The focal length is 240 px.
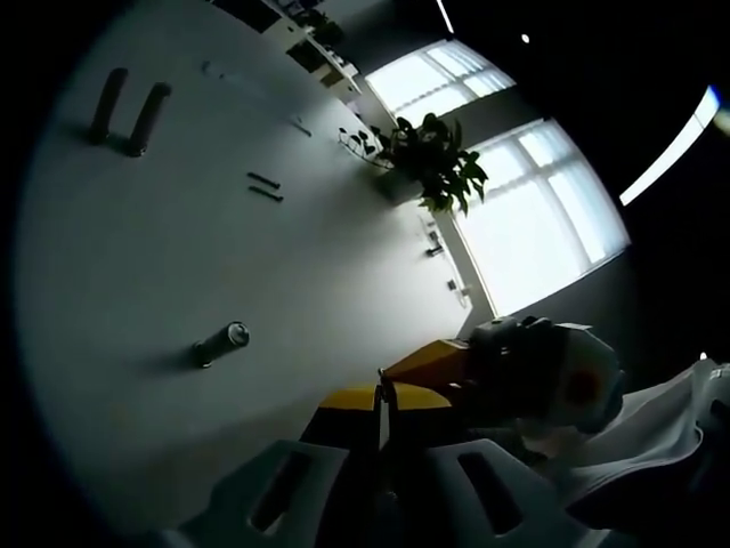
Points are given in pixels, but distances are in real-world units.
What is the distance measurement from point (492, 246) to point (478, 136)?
4.224 ft

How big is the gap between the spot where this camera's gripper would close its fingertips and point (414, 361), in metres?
0.023

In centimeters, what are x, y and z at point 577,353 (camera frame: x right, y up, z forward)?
(13.2, -4.9, 11.6)

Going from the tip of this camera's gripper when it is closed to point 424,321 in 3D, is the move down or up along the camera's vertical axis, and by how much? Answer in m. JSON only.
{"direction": "down", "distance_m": 0.045}

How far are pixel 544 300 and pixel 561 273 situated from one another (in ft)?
1.136

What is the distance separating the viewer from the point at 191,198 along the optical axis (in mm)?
158

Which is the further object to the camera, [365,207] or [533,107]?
[533,107]

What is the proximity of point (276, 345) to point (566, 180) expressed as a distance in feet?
9.644

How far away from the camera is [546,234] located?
2022 millimetres

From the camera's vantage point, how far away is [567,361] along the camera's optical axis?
0.122 meters

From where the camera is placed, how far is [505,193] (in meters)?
2.200

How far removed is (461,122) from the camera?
7.633 feet

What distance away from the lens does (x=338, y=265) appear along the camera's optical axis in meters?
0.340

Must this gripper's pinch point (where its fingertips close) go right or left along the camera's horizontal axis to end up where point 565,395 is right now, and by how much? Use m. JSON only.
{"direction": "right", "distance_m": 0.123}

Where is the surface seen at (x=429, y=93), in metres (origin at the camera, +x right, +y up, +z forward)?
(0.700, 2.638, 2.627)

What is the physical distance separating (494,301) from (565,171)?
170.6 cm

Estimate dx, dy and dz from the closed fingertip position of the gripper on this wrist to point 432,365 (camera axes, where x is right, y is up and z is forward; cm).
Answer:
(2.5, 1.2, 0.7)

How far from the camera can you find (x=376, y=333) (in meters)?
0.357

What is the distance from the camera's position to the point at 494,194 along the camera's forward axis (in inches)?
88.75

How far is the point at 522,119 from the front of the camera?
2.003 meters

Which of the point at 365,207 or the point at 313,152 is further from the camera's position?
the point at 365,207

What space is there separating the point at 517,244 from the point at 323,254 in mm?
2379

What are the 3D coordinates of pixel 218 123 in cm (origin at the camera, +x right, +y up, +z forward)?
(-20.6, 19.9, 20.8)

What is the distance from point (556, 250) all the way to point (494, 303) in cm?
87.3

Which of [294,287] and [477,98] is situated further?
[477,98]

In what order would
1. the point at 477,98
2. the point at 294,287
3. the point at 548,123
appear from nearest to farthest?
the point at 294,287
the point at 548,123
the point at 477,98

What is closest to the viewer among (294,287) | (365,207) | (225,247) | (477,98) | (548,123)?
(225,247)
